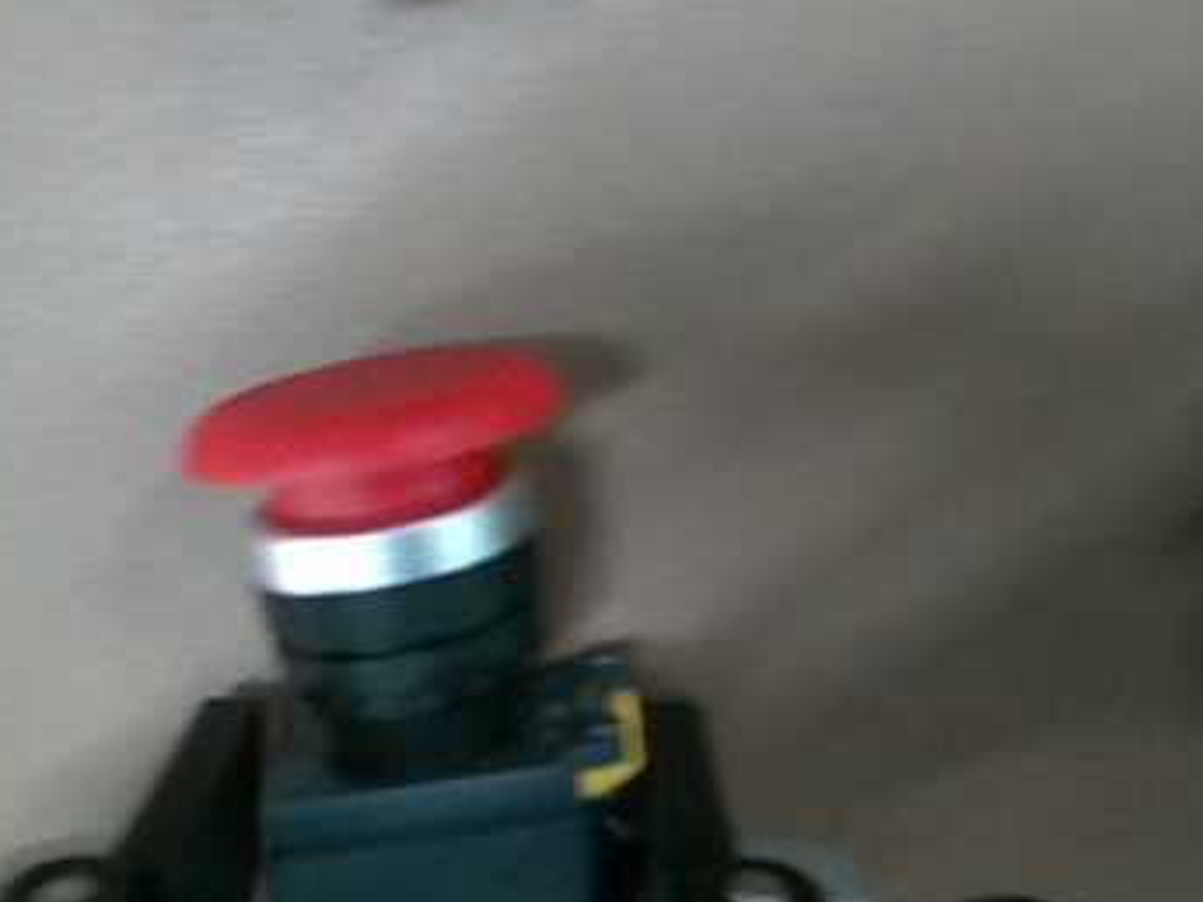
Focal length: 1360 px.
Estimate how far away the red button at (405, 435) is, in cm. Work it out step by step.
Actual size ≈ 3.7 cm
Endpoints: (193, 478), (560, 405)
Apparent size = √((560 − 193)² + (478 − 405)²) = 374 px
Distance from the camera = focal length × actual size / apparent size = 1360 × 3.7 / 374 = 13.5 cm
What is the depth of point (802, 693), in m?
0.157
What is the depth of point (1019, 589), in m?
0.155
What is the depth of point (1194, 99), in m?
0.152
